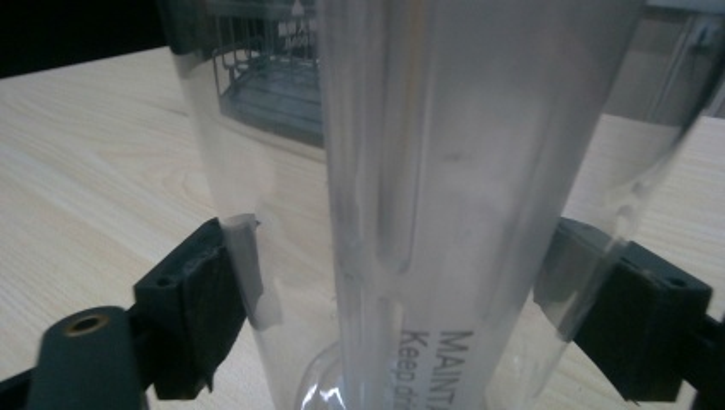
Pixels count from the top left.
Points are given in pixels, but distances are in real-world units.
The straight-line distance between pixel (153,366) and pixel (206,166) is 8.7 in.
Along the camera's viewing axis, pixel (180,101) is 15.0 in out.
Taking depth into account, pixel (180,101) and pixel (57,176) are 6.0 in apart.
In the real scene, pixel (125,115) and pixel (135,168) are separated by 4.6 in, point to point.
Of the pair pixel (139,146) and pixel (57,176), the one farther out is pixel (139,146).
Pixel (206,166) lies at roughly 10.4 in from the camera.
Pixel (135,168) is at a depth of 10.5 in.
From where the picture was taken, pixel (125,115) is about 13.8 in away.
